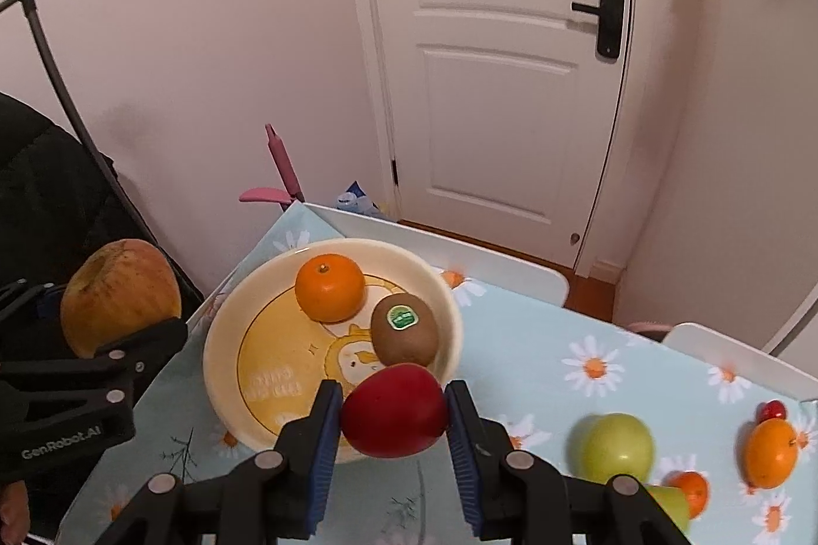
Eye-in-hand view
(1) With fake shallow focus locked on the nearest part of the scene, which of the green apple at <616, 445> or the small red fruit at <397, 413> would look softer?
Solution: The green apple.
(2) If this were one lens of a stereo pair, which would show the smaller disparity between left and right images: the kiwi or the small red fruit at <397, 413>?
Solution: The kiwi.
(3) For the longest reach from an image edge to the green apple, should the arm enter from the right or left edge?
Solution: Left.
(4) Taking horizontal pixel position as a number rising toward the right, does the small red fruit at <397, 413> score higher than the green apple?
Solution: No.
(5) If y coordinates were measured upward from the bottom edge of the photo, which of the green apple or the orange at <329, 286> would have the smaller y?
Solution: The green apple.
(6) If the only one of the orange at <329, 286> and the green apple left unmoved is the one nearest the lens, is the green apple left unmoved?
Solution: Yes.
